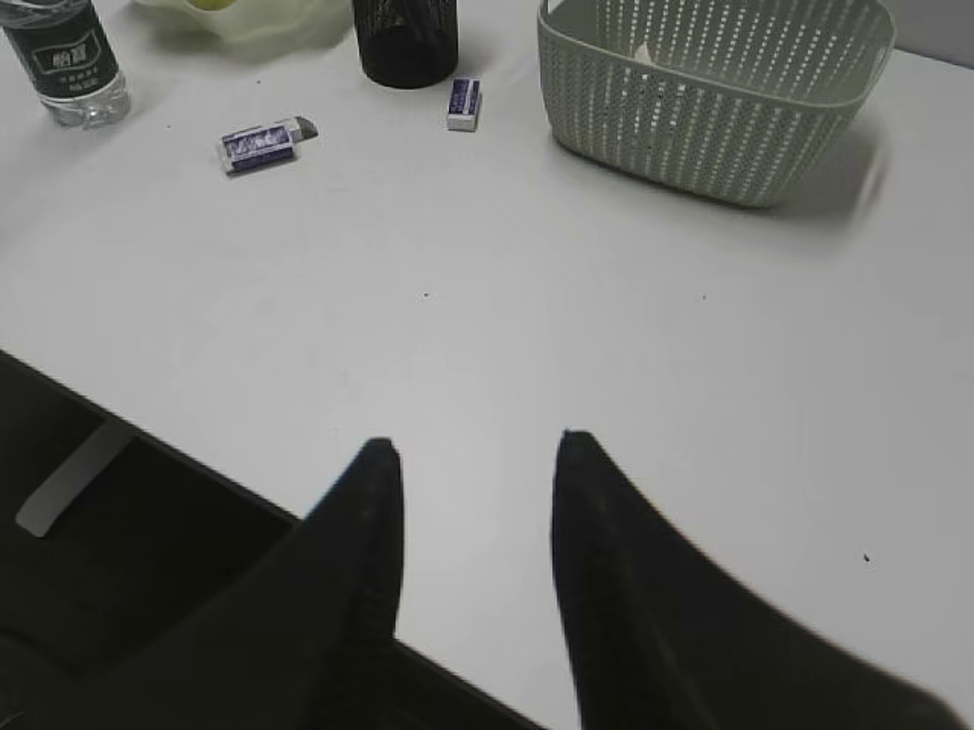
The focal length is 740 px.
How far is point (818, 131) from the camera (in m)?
0.41
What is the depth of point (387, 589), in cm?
10.3
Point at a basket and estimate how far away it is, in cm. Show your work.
Location: (735, 128)
Opposite edges: (545, 103), (862, 103)
Apparent size = 862 - 545 = 317 px
Physical size ≈ 18.7 cm
Depth = focal length × physical size / apparent size = 740 × 18.7 / 317 = 43.7 cm
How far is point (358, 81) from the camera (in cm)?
57.2
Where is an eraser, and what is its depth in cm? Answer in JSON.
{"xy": [464, 99], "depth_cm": 53.9}
